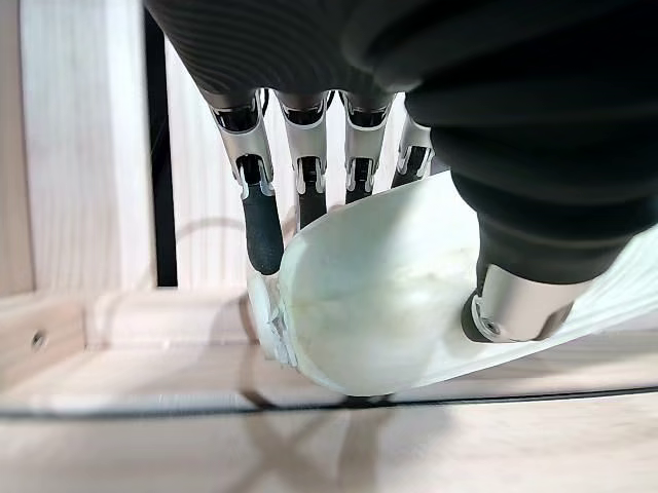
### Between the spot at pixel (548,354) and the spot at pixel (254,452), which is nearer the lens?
spot at pixel (254,452)

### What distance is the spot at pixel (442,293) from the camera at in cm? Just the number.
8.9

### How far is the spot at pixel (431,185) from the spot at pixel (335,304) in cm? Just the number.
4.5

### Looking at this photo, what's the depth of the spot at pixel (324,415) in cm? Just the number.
9.6

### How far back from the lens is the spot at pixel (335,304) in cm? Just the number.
9.3

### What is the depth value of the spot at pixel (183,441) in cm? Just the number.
8.6

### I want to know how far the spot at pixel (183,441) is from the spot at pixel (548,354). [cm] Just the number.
13.5

